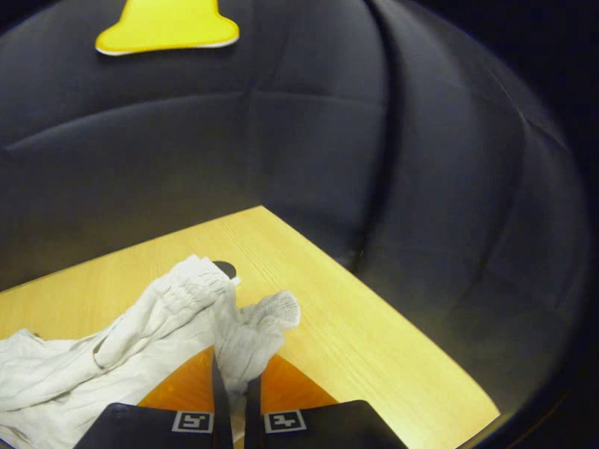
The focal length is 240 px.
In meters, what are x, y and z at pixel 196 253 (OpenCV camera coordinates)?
(-0.125, 0.041, 0.271)

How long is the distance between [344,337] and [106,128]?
0.353 meters

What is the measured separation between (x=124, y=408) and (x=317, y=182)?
0.430 meters

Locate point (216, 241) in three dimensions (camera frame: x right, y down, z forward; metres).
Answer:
(-0.108, 0.025, 0.299)

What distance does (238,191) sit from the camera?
0.355 meters

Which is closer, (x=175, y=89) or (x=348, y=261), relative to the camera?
(x=175, y=89)

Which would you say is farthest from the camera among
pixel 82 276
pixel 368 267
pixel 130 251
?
pixel 368 267

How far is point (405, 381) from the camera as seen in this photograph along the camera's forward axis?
0.149m

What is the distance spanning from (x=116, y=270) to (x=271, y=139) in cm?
30.3

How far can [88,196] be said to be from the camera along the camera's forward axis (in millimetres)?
210

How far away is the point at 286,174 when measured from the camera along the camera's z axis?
389 mm

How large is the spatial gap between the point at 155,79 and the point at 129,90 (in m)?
0.033

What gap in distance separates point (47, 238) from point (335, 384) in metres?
0.387

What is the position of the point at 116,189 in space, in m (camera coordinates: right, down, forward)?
(-0.224, -0.058, 0.232)

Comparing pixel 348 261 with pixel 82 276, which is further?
pixel 348 261

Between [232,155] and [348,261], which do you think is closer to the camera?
[232,155]

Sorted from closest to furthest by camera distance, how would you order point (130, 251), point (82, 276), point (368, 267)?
point (82, 276), point (130, 251), point (368, 267)

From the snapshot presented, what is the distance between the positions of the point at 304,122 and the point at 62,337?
46.2 cm

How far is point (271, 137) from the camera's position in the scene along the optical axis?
34.0cm

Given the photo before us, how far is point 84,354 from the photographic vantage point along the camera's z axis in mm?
98

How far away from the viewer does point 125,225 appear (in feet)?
0.848

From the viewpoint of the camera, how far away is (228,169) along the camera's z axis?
0.324 meters

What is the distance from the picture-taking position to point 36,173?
145 millimetres
